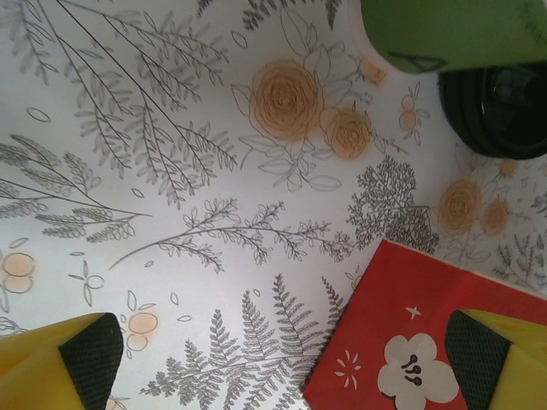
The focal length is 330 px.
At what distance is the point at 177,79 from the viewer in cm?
14.7

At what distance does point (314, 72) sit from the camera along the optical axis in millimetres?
172

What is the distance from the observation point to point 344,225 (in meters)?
0.195

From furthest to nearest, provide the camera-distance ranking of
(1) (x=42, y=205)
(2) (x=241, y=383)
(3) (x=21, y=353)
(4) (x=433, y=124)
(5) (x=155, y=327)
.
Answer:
1. (4) (x=433, y=124)
2. (2) (x=241, y=383)
3. (5) (x=155, y=327)
4. (1) (x=42, y=205)
5. (3) (x=21, y=353)

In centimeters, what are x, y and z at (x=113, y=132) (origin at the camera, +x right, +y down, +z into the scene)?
(-6.9, -3.1, 14.1)

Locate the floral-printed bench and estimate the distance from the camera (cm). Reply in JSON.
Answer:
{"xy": [172, 214], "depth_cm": 15.6}

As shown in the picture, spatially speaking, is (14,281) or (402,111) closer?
(14,281)

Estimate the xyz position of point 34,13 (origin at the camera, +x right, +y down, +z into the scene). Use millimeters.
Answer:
(-91, -72, 124)

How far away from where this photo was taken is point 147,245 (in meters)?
0.154

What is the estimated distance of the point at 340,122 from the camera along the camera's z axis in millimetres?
183

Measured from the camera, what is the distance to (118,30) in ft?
0.443

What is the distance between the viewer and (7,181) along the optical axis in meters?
0.129

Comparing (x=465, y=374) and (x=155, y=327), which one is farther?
(x=155, y=327)

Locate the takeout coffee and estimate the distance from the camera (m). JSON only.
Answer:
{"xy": [495, 114], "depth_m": 0.196}

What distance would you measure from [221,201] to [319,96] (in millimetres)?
75

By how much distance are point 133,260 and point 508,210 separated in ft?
0.870

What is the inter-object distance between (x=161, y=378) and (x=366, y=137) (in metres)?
0.170

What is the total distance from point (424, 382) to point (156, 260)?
0.139 meters

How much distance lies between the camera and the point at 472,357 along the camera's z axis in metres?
0.083
